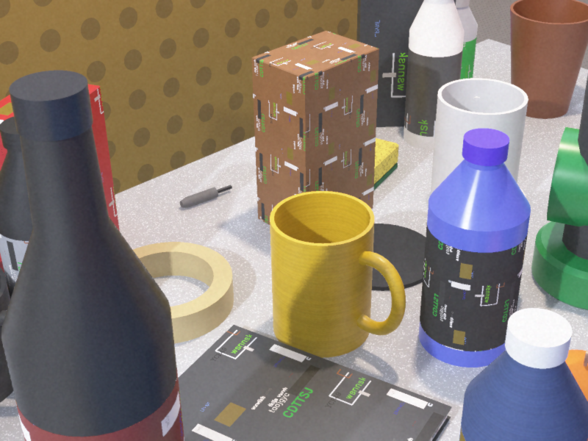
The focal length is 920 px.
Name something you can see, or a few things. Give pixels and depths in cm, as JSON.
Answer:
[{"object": "plug", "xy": [203, 196], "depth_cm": 86.6}, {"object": "book", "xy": [295, 398], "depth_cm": 62.7}, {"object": "box", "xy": [314, 119], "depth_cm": 75.1}, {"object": "bottle", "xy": [82, 290], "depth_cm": 38.2}]

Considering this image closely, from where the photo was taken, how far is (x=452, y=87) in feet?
2.742

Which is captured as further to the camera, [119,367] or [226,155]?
[226,155]

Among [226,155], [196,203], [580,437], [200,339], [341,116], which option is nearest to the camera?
[580,437]

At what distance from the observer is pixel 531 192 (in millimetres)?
881

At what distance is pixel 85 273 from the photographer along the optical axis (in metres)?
0.381

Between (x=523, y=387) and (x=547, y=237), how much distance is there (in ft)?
1.082

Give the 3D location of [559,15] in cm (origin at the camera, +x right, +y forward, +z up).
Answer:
(29.7, 102.5, 22.9)

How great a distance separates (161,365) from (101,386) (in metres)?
0.031

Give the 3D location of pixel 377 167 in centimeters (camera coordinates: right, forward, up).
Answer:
(8.0, 87.8, 5.0)

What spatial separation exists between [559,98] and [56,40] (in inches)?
22.10

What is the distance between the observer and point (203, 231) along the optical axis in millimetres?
828

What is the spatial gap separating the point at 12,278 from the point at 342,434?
25.4cm

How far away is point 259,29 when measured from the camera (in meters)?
1.233

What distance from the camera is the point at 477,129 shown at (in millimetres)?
618

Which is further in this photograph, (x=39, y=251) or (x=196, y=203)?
(x=196, y=203)

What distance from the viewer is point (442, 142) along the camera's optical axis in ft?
2.669

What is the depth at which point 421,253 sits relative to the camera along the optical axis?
0.786 meters
